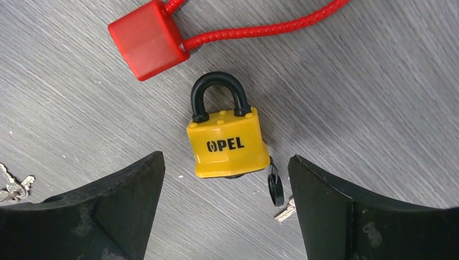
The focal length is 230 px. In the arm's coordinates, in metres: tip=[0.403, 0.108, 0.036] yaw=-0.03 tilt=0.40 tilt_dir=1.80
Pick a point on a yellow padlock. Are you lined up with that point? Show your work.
Yellow padlock: at (227, 142)
Spot straight below the gripper: (226, 157)
Gap right in the image ≈ 0.002 m
Gap up in the image ≈ 0.013 m
Image right, in the arm's axes = (cos(yaw), sin(yaw)) = (cos(-0.03), sin(-0.03)) = (1.000, -0.030)
Image up, in the arm's axes = (-sin(yaw), cos(yaw)) = (0.030, 1.000)
Move = gap right × image right + gap up × image up = 0.002 × (1.000, -0.030) + 0.013 × (0.030, 1.000) = (0.002, 0.013) m
Target = tip + move = (0.403, 0.108) + (0.002, 0.013) = (0.405, 0.121) m
Distance to move = √(0.002² + 0.013²) = 0.013 m
Lined up (within 0.02 m)? 0.013 < 0.02, so yes
